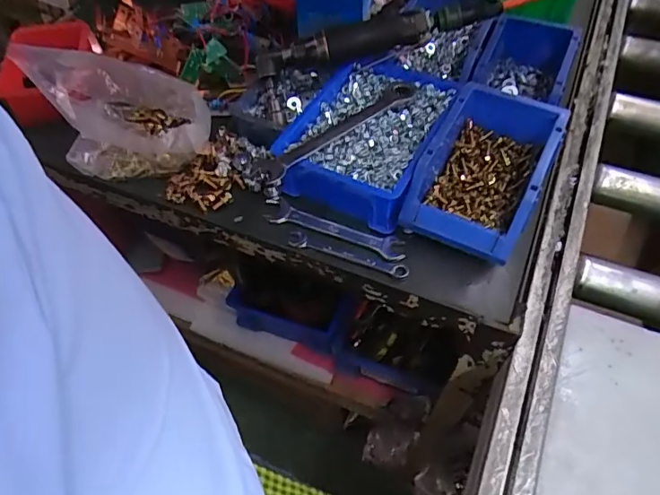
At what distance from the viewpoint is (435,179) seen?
1.756 ft

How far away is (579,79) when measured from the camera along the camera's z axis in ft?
2.17

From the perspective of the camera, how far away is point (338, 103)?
568 mm

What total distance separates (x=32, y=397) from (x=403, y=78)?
0.55 meters

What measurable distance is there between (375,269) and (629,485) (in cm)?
27.5

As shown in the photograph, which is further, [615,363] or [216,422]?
[615,363]

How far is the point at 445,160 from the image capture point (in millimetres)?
549

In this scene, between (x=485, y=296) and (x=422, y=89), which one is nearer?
(x=485, y=296)

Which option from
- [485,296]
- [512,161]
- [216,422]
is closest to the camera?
[216,422]

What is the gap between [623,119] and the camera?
67.4cm

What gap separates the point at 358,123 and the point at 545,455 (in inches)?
14.31

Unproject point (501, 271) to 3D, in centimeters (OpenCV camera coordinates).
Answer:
(16.8, 2.3, 48.9)

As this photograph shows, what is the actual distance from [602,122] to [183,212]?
1.725 ft

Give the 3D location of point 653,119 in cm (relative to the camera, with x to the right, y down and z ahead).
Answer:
(42.6, -16.8, 66.0)

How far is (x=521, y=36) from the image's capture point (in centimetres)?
61.3

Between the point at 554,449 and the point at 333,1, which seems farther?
the point at 333,1

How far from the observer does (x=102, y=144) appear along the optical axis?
55.6cm

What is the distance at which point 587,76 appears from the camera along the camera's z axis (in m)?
0.67

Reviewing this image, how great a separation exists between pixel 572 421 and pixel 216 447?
0.34 metres

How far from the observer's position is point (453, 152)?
550 mm

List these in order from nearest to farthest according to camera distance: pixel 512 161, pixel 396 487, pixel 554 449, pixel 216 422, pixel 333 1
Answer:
pixel 216 422 → pixel 554 449 → pixel 512 161 → pixel 333 1 → pixel 396 487

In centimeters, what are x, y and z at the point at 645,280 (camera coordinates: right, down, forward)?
(32.4, 3.4, 51.5)

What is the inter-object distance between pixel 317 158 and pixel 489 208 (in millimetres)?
185
